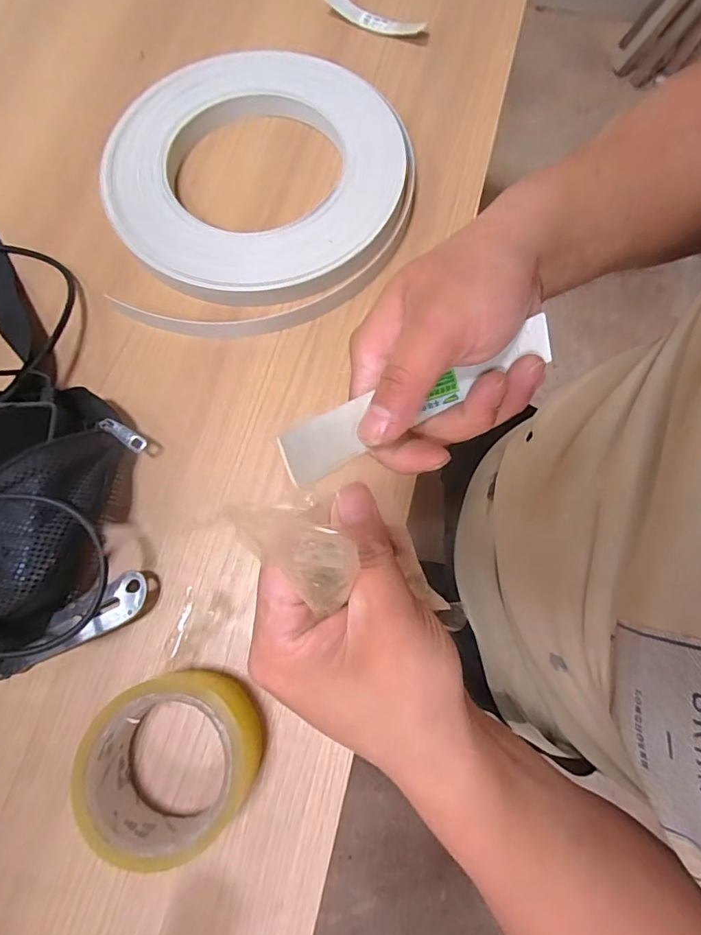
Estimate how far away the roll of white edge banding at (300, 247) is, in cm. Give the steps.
Endpoints: (98, 189), (415, 189)
Physical span ≈ 29.0 cm
Apparent span = 415 − 98 = 317 px
Focal length ≈ 490 px
Distance = focal length × physical span / apparent span = 490 × 29.0 / 317 = 44.8 cm
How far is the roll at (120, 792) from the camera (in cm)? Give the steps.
Endpoints: (168, 672), (168, 870)
Physical span ≈ 12.5 cm
Apparent span = 870 − 672 = 198 px
Distance = focal length × physical span / apparent span = 490 × 12.5 / 198 = 30.9 cm
